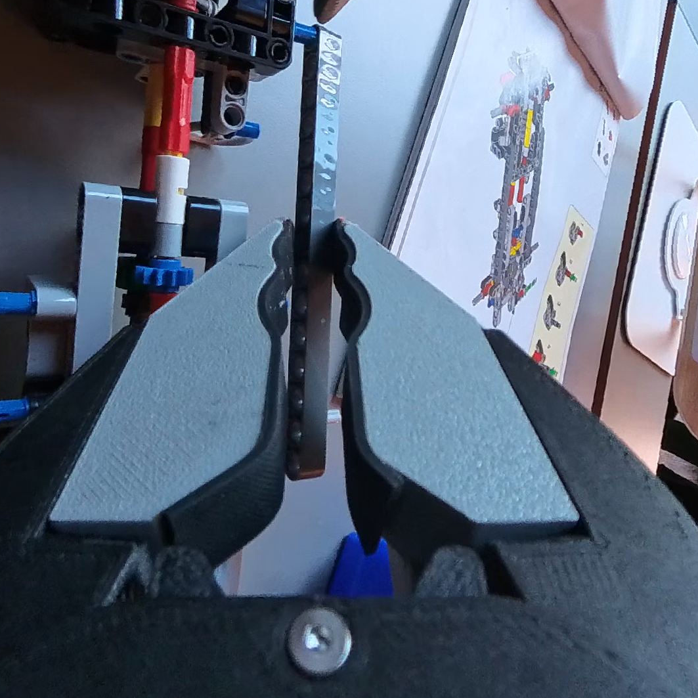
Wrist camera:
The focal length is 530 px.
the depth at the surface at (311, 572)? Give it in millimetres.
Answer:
The distance from the camera to the surface at (311, 572) is 244 mm.
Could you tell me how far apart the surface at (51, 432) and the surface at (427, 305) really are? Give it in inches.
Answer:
The straight-line distance between the surface at (51, 432) and the surface at (427, 305) is 2.6 in.
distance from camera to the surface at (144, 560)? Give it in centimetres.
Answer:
Looking through the camera, the surface at (144, 560) is about 6.4 cm away.
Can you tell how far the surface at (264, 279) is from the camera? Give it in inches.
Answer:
The distance from the camera to the surface at (264, 279) is 4.2 in.
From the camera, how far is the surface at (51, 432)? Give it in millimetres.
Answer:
Measured from the camera, the surface at (51, 432) is 75 mm away.
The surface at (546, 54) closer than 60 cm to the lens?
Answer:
Yes.
